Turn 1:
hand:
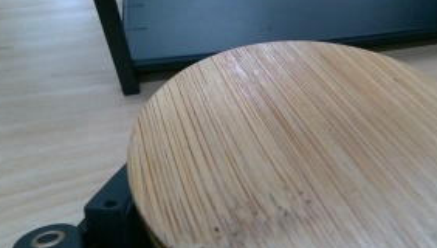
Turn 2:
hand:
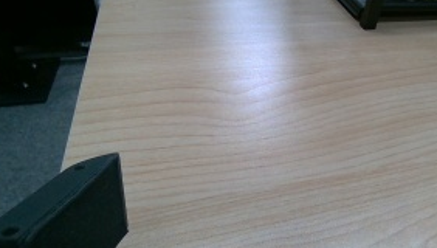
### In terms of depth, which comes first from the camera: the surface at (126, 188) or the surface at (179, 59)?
the surface at (126, 188)

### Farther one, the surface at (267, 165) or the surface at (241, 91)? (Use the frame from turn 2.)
the surface at (241, 91)

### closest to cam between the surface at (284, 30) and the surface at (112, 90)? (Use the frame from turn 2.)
the surface at (112, 90)

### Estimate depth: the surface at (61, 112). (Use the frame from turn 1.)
about 21.4 cm

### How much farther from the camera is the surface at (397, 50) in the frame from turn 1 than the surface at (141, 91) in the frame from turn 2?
4.0 cm

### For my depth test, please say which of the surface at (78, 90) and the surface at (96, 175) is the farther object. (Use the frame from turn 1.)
the surface at (78, 90)

